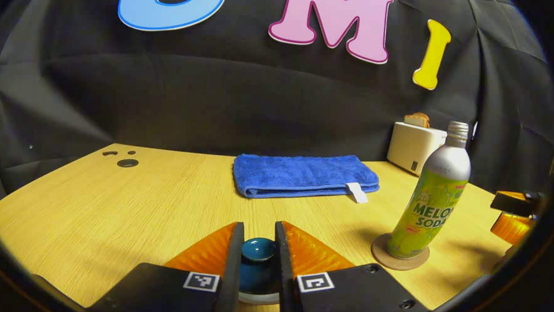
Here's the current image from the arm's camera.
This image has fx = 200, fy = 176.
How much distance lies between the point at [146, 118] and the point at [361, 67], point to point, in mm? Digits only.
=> 617
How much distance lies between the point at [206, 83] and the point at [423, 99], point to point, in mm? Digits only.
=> 697
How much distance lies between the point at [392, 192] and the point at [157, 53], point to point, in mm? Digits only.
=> 677
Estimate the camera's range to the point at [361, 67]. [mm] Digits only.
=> 465
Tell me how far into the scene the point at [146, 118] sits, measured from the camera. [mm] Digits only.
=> 461
